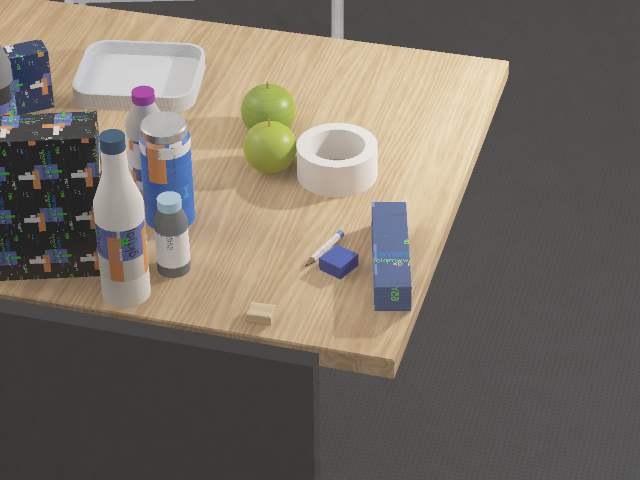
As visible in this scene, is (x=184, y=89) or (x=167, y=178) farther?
(x=184, y=89)

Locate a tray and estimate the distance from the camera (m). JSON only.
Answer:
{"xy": [135, 67], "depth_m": 2.640}

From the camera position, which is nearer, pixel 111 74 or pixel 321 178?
pixel 321 178

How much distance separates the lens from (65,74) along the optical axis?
103.59 inches

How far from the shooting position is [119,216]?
2.10 meters

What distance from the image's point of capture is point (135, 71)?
2.63m

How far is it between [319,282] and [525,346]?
1.20m

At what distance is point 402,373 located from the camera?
3280 mm

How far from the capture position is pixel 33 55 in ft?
8.19

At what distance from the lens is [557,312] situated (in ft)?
11.22

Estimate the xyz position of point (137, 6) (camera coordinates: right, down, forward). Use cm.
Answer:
(-45.4, -58.1, 442.2)

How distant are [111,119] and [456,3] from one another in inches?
80.19

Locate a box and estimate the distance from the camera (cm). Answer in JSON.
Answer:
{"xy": [390, 257], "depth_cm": 219.5}

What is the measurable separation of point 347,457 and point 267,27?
153.3 centimetres

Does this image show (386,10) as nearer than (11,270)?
No

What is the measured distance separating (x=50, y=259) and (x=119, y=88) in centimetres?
45.5

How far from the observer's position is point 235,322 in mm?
2155

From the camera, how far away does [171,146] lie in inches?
87.63

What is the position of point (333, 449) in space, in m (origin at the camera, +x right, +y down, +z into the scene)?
(0.024, 0.367, 3.116)
